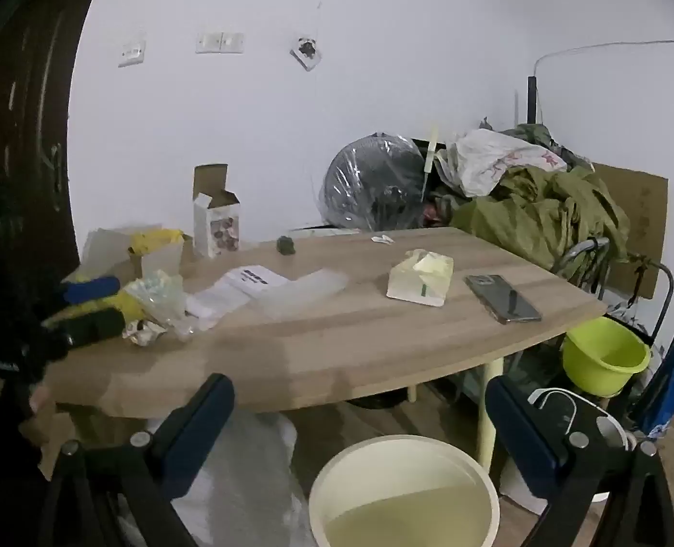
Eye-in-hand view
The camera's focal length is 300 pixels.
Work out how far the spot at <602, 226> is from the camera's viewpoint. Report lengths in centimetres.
65.2 centimetres

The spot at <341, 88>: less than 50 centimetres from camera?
no

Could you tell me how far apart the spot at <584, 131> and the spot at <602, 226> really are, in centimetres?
122.4 centimetres

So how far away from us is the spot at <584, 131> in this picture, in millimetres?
1233 millimetres

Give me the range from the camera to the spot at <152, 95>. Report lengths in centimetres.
63.8 centimetres

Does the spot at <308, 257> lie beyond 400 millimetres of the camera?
yes

